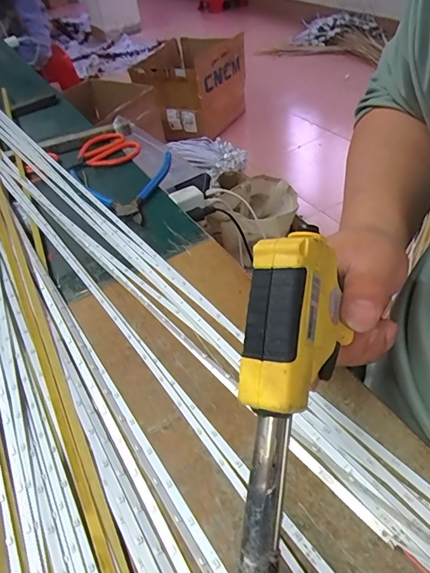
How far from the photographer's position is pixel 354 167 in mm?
387

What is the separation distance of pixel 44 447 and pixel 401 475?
0.717 ft

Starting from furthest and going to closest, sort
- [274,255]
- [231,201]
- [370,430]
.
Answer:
1. [231,201]
2. [370,430]
3. [274,255]

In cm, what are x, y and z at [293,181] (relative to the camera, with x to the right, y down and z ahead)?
(51.2, -68.7, 273.4)

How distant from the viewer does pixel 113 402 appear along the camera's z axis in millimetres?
295

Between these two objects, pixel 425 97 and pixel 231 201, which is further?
pixel 231 201

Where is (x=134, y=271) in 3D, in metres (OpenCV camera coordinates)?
(-0.077, -0.014, 0.398)

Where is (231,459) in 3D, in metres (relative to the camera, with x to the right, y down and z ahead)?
(0.010, 0.108, 0.260)

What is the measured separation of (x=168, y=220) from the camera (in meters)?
0.447

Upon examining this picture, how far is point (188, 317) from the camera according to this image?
34.1 centimetres

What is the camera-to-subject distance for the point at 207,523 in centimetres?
23.6

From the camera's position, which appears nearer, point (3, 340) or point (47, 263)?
point (3, 340)

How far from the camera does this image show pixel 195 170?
119.9 cm

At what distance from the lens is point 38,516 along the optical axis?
236 millimetres

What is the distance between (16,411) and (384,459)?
0.786ft

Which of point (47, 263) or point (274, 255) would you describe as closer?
point (274, 255)

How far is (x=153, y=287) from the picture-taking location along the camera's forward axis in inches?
14.59

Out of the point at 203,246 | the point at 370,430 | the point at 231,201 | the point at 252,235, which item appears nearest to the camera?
the point at 370,430

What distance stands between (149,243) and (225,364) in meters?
0.169

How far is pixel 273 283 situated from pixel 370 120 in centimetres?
27.3

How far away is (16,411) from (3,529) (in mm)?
76

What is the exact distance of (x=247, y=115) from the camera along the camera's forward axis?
2297mm

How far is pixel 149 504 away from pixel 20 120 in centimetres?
64.6
